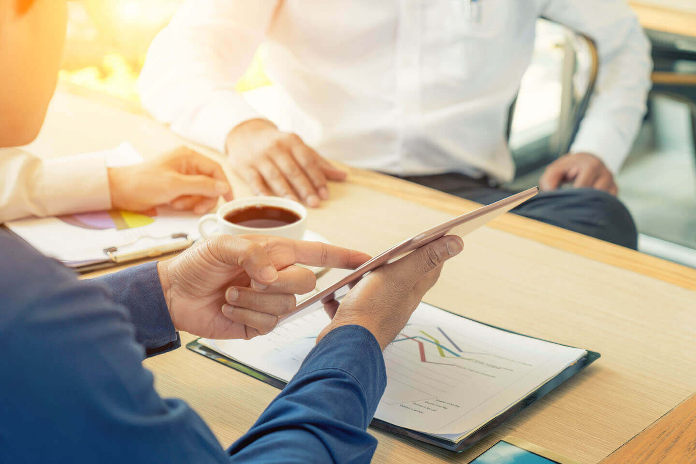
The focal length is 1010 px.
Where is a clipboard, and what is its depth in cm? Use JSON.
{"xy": [420, 435], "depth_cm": 81.3}
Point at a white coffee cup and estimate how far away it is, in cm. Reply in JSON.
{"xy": [236, 229], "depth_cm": 100.8}
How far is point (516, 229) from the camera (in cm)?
115.4
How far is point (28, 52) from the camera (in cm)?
70.3
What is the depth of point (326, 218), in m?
1.174
